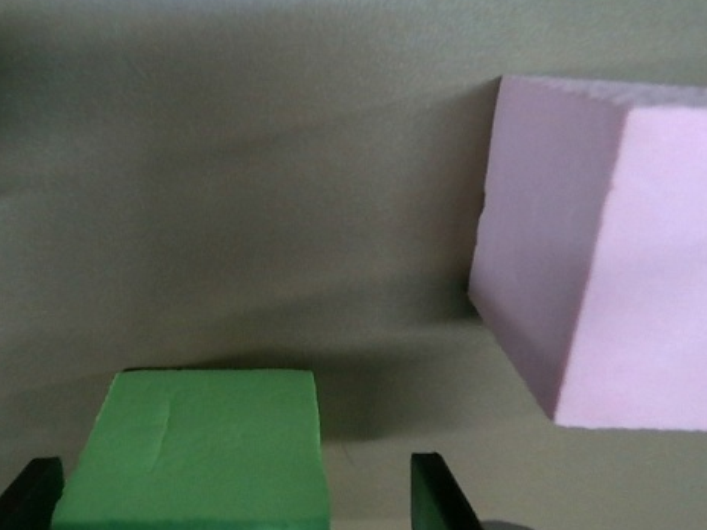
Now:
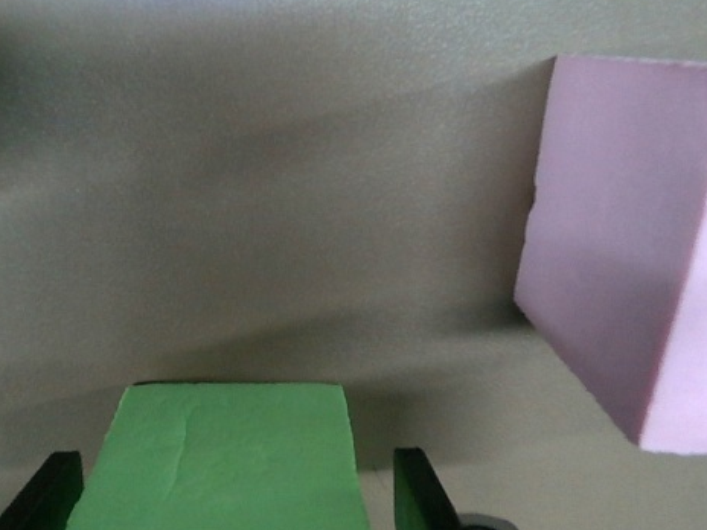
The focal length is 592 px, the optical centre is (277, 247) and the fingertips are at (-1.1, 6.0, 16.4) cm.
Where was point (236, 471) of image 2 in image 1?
[213, 447]
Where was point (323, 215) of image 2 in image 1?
[294, 218]
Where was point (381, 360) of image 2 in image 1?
[349, 348]
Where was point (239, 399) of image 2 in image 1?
[219, 384]
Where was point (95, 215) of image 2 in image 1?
[87, 217]
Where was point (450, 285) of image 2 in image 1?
[410, 281]
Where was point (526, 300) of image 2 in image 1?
[476, 296]
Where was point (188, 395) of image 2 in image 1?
[172, 380]
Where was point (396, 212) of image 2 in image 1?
[360, 215]
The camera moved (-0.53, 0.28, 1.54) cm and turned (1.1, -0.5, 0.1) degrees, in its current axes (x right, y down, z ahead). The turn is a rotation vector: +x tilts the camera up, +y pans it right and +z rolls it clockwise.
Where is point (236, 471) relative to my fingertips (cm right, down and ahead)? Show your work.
In image 1: (213, 447)
Lens distortion: small
Without the rotation = (213, 447) rotated by (-1.1, 0.5, -0.1) degrees = (218, 460)
Disparity in x = 218 - 236 = -18 px
Pixels from centre = 218 - 277 = -59 px
Depth = (focal length * move right - pixels from centre * move ahead) / disparity = (592 * (-0.53) - (-59) * 1.54) / (-18) = (-313.76 - (-90.86)) / (-18) = -222.9 / (-18) = 12.4 cm
Right of the camera = (x - centre x) * depth / focal length = (236 - 277) * 12.4 / 592 = -0.9 cm
Down from the camera = (y - centre y) * depth / focal length = (471 - 247) * 12.4 / 592 = 4.7 cm
Offset = (right, down, depth) - fingertips = (-0.9, 4.7, 12.4) - (-1.1, 6.0, 16.4) = (0.2, -1.3, -4.0) cm
Between the fingers? maybe
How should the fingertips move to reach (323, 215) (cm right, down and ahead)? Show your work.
In image 1: (294, 218)
Lens distortion: small
Without the rotation = (294, 218) rotated by (-1.1, 0.5, -0.1) degrees = (299, 229)
Disparity in x = 299 - 323 = -24 px
Pixels from centre = 299 - 277 = 22 px
Depth = (focal length * move right - pixels from centre * move ahead) / disparity = (592 * (-0.53) - 22 * 1.54) / (-24) = (-313.76 - 33.88) / (-24) = -347.64 / (-24) = 14.5 cm
Right of the camera = (x - centre x) * depth / focal length = (323 - 277) * 14.5 / 592 = 1.1 cm
Down from the camera = (y - centre y) * depth / focal length = (215 - 247) * 14.5 / 592 = -0.8 cm
Offset = (right, down, depth) - fingertips = (1.1, -0.8, 14.5) - (-1.1, 6.0, 16.4) = (2.2, -6.8, -1.9) cm
Between the fingers? no
